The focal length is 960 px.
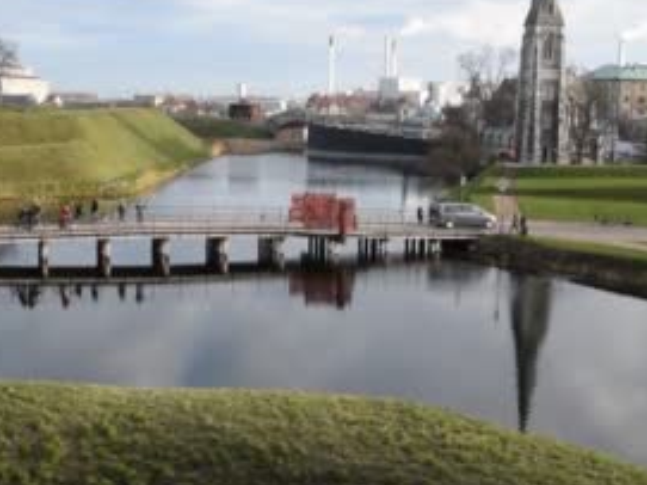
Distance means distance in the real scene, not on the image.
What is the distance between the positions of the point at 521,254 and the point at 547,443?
27.1 metres

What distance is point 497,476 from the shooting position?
1495 cm

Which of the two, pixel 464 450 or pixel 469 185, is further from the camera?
pixel 469 185

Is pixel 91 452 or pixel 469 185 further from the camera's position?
pixel 469 185

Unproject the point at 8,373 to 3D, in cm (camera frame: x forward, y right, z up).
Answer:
(2538, -840, -350)

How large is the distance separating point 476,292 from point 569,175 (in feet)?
121

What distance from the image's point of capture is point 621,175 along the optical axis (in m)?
69.9

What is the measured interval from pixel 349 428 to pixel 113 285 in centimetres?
2360

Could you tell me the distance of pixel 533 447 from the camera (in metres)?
16.9

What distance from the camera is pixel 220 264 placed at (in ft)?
140

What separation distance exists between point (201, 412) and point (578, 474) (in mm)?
6476

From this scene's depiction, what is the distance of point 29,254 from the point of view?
149 feet

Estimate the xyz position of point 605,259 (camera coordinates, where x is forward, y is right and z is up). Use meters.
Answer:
(40.54, 11.72, -0.69)

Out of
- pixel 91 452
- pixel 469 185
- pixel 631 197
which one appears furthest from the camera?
pixel 469 185

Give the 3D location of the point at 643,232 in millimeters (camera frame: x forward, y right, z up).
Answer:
(47854, 15703, 481)

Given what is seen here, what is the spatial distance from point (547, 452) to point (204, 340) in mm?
15141

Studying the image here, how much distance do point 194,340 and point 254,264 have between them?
14971 millimetres

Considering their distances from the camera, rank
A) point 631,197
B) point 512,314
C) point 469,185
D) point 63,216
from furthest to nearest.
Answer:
point 469,185, point 631,197, point 63,216, point 512,314

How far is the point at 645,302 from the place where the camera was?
36994mm

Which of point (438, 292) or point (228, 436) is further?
point (438, 292)

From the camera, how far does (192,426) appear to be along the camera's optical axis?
1623cm

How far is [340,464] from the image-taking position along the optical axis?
49.4 ft

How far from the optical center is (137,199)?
7155 centimetres
